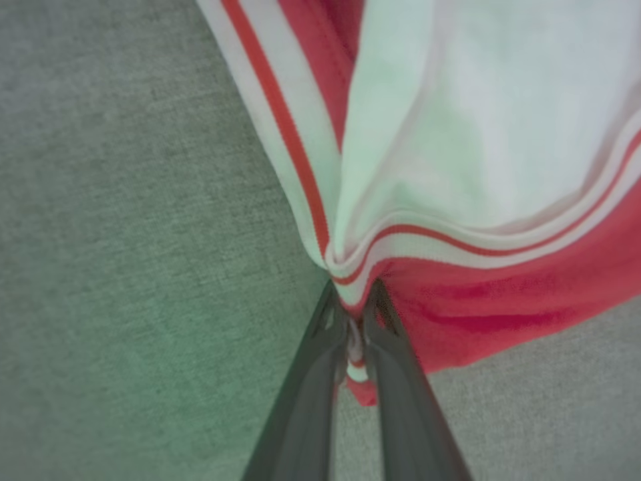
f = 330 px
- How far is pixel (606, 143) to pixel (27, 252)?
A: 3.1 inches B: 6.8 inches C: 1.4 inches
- B: 6.8 inches
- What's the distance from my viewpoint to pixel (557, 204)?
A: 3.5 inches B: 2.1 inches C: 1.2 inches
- A: 3.5 inches
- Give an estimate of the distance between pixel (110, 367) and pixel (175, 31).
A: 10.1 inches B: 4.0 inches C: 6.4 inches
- B: 4.0 inches
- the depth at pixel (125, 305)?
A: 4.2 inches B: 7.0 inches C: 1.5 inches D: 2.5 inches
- A: 4.2 inches
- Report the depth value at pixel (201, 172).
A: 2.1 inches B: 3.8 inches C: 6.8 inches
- B: 3.8 inches
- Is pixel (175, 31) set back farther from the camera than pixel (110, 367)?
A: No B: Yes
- A: No
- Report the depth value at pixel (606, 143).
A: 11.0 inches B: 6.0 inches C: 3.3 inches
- C: 3.3 inches
